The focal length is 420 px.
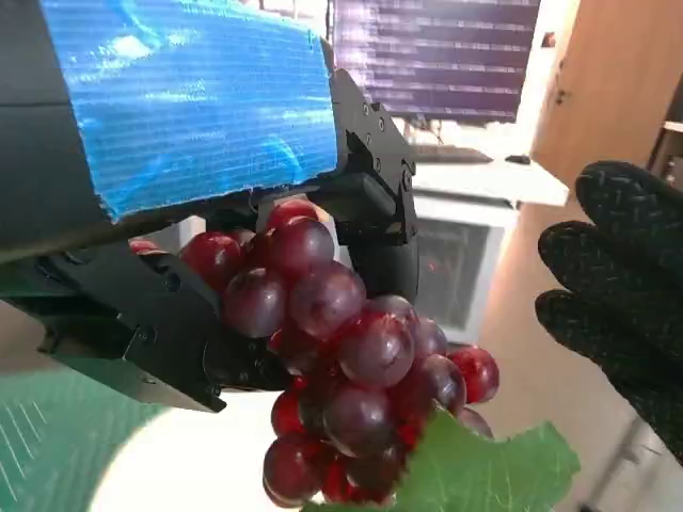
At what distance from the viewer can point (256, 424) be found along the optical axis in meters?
0.329

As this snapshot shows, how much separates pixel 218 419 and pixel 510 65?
1256 millimetres

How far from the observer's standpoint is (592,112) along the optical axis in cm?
291.0

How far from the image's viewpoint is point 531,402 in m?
1.386

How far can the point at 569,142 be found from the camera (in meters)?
3.105

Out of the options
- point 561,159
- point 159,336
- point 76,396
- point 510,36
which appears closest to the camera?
point 159,336

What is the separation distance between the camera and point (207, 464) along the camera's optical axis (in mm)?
300

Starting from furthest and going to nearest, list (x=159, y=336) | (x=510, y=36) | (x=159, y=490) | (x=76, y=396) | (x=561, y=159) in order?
(x=561, y=159) → (x=510, y=36) → (x=76, y=396) → (x=159, y=490) → (x=159, y=336)

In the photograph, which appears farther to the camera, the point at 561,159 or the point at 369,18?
the point at 561,159

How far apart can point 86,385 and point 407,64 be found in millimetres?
1162

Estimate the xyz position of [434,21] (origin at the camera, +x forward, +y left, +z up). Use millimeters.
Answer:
(1163, -266, 664)

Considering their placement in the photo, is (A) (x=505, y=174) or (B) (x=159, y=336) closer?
(B) (x=159, y=336)

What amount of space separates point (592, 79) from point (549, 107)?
1.205ft

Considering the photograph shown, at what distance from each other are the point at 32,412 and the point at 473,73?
1.273 metres

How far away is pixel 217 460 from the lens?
304 mm

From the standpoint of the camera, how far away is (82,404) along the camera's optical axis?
0.359 m

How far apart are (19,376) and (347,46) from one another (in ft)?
3.752

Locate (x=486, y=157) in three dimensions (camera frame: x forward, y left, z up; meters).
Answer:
(1.440, -0.504, 0.350)

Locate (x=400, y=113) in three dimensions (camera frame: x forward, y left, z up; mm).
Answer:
(1279, -186, 445)

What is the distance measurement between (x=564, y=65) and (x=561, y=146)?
578mm

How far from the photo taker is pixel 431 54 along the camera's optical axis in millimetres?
1202

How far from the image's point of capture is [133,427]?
1.132ft
